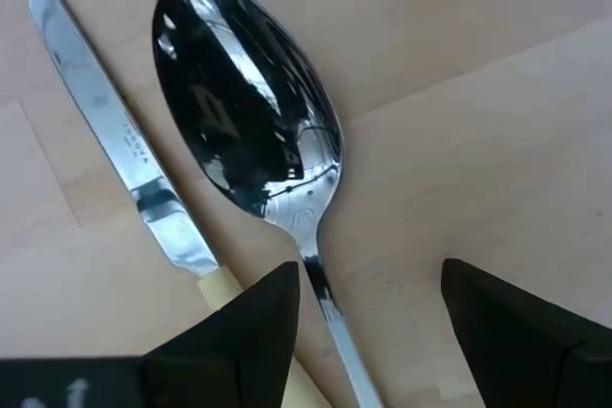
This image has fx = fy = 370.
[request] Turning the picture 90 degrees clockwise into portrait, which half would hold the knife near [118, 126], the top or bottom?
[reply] top
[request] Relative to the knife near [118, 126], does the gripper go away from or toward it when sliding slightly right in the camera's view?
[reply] away from
